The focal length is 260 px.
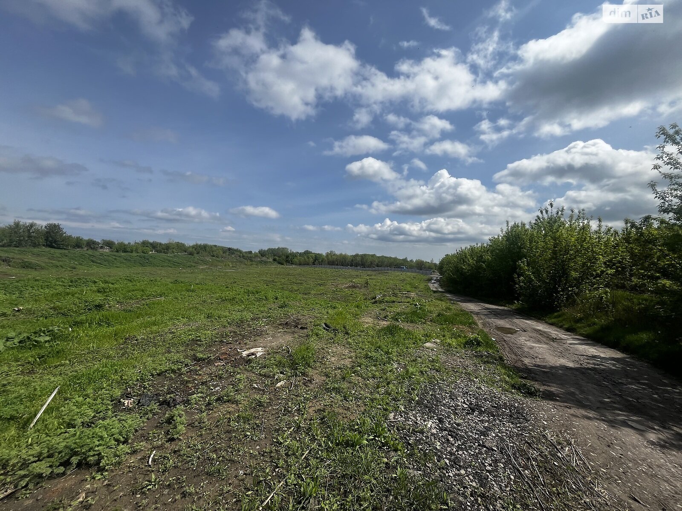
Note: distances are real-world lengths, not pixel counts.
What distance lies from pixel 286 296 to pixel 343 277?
116 feet

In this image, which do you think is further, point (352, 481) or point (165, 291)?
point (165, 291)

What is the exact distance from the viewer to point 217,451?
423cm

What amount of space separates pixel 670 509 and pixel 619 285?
60.4 ft

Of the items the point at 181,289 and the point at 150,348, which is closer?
the point at 150,348

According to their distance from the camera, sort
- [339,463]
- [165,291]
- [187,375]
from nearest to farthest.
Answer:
[339,463], [187,375], [165,291]

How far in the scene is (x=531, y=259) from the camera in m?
21.1

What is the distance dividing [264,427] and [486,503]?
3.61 metres

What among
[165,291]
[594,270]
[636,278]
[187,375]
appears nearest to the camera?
[187,375]

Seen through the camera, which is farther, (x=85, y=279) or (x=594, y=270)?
(x=85, y=279)

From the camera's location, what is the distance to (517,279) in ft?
69.7

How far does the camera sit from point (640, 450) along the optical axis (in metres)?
4.56

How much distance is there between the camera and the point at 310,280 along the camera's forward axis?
44.2 meters

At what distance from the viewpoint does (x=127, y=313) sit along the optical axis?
41.1 ft

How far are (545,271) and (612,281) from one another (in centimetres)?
333

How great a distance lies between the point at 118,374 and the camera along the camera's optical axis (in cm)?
649

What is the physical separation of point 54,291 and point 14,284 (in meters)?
4.94

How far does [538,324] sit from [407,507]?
15500mm

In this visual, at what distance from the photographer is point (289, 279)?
43250 millimetres

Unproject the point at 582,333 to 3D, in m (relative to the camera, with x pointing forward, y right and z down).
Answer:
(12.41, 11.38, 3.66)

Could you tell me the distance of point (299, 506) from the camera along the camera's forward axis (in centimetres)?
334

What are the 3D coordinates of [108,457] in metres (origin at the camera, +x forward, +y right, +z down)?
(3.96, -3.49, 3.04)

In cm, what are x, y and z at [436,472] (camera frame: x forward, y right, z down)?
(389, 141, 321)
